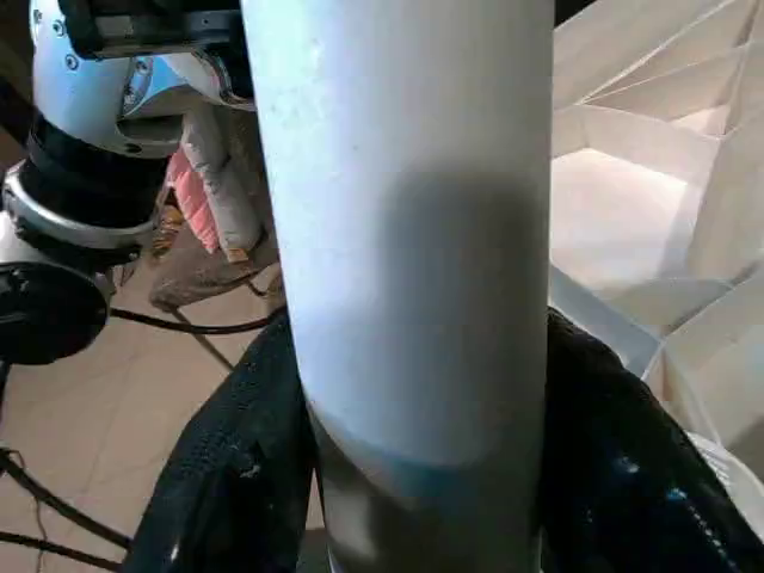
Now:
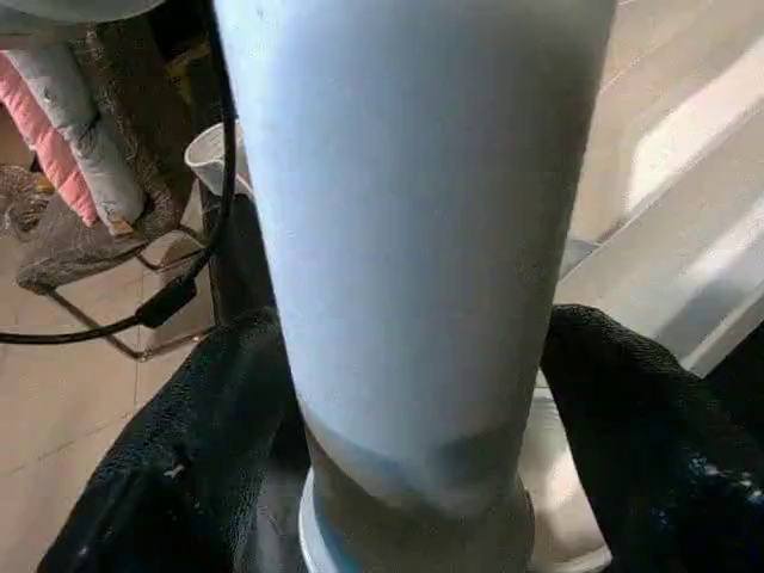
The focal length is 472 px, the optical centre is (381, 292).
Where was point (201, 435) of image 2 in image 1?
on the gripper
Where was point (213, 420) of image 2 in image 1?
on the gripper
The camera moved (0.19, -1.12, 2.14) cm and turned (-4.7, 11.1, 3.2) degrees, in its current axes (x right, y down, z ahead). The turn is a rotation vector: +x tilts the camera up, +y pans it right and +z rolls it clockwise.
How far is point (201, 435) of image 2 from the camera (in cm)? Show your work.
In image 1: it moves with the camera, so can't triangulate
Depth by eye ≈ 6.4 cm
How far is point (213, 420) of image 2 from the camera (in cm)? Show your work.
In image 1: it moves with the camera, so can't triangulate
Depth by eye ≈ 6.7 cm
